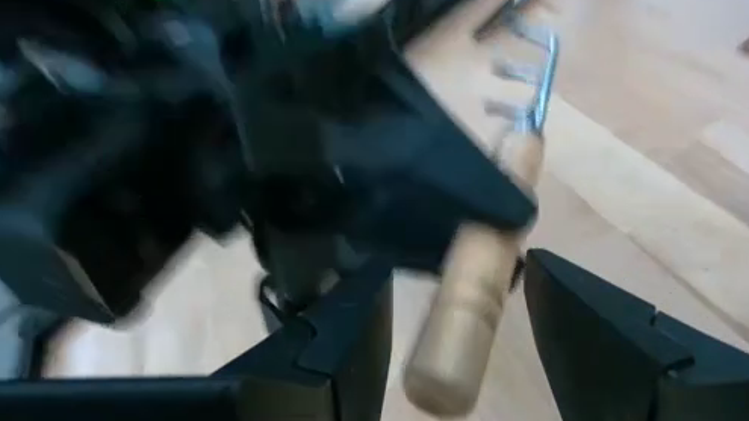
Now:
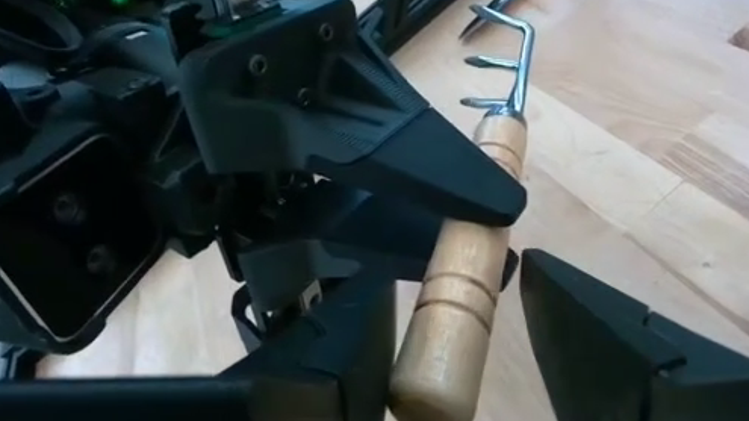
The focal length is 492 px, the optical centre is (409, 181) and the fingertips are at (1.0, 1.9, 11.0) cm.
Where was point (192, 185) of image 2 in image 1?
[231, 182]
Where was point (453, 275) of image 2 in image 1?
[466, 274]
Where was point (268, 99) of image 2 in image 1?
[308, 111]
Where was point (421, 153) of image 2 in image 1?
[444, 164]
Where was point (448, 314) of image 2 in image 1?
[460, 309]
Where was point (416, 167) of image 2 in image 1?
[439, 170]
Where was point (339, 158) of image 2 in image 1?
[369, 164]
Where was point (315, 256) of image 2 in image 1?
[340, 249]
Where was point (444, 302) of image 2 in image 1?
[457, 298]
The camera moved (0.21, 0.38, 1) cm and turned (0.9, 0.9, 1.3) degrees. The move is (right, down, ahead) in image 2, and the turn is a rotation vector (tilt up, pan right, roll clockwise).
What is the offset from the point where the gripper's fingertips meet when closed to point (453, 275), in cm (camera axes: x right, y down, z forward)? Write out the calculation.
Same point in image 1: (466, 274)
Lens distortion: small, but the point shifts too little to triangulate reliably
Depth: about 9.6 cm
Right of the camera = (x - centre x) * depth / focal length = (453 - 409) * 9.6 / 492 = 0.9 cm
Down from the camera = (y - centre y) * depth / focal length = (275 - 181) * 9.6 / 492 = 1.8 cm
Offset = (right, down, depth) - fingertips = (0.9, 1.8, 9.6) - (1.0, 1.9, 11.0) = (-0.1, -0.1, -1.4) cm
Would the fingertips close on that exact spot? yes
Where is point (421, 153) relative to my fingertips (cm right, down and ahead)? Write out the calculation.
Same point in image 1: (444, 164)
Lens distortion: small
Without the rotation = (444, 164) rotated by (-0.9, -0.9, -1.3) degrees = (436, 171)
Disparity in y = 171 - 153 = 18 px
Pixels from centre = 171 - 181 = -10 px
Depth = (focal length * move down - pixels from centre * move ahead) / disparity = (492 * 0.38 - (-10) * 1) / 18 = (186.96 - (-10)) / 18 = 196.96 / 18 = 10.9 cm
Right of the camera = (x - centre x) * depth / focal length = (421 - 409) * 10.9 / 492 = 0.3 cm
Down from the camera = (y - centre y) * depth / focal length = (153 - 181) * 10.9 / 492 = -0.6 cm
Offset = (right, down, depth) - fingertips = (0.3, -0.6, 10.9) - (1.0, 1.9, 11.0) = (-0.7, -2.5, -0.1) cm
Would the fingertips close on that exact spot? no
